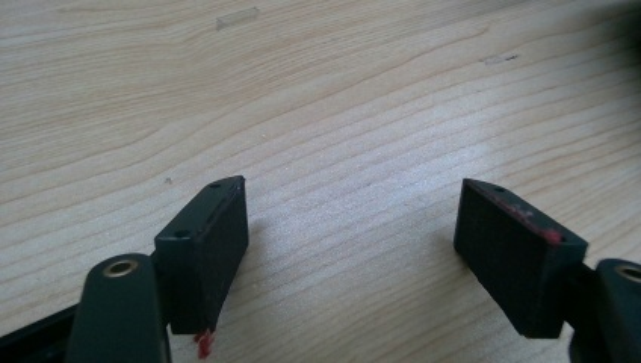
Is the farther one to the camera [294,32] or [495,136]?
[294,32]

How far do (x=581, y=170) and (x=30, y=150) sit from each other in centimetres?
20.7

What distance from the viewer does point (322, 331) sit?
0.095 m

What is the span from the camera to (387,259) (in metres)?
0.105

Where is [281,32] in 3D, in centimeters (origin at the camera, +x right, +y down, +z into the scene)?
(-1.9, -7.2, 15.7)

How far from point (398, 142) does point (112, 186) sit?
106mm

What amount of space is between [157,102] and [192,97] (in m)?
0.014

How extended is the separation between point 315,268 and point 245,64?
0.316ft

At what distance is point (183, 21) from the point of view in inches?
6.31

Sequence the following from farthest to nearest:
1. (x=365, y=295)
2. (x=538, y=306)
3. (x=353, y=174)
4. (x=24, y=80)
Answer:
1. (x=24, y=80)
2. (x=353, y=174)
3. (x=365, y=295)
4. (x=538, y=306)

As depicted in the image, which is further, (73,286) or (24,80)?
(24,80)

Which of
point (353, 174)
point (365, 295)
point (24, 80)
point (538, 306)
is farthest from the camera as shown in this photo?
point (24, 80)

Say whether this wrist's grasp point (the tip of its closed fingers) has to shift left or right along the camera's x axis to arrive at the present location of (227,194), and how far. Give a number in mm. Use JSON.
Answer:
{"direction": "left", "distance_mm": 32}

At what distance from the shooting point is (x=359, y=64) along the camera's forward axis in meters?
0.148

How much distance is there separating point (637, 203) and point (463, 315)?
0.078 metres

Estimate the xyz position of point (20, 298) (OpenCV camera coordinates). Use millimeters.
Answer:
(-90, 35, 98)

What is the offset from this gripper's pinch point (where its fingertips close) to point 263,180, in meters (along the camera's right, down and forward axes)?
(-0.030, -0.008, 0.005)

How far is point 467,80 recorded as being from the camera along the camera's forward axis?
0.470 ft

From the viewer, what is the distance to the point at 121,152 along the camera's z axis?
12.4 cm

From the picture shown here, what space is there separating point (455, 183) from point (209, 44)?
0.125 m

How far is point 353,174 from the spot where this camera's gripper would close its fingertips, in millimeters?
12

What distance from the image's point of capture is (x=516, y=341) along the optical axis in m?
0.093

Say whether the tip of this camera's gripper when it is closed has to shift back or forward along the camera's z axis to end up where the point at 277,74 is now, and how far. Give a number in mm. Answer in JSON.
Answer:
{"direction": "forward", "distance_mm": 30}

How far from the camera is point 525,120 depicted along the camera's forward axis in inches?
5.22

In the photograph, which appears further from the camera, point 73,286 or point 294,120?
point 294,120

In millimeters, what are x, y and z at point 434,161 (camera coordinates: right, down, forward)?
(43, -8, 123)

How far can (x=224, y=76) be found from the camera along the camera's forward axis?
14.3cm
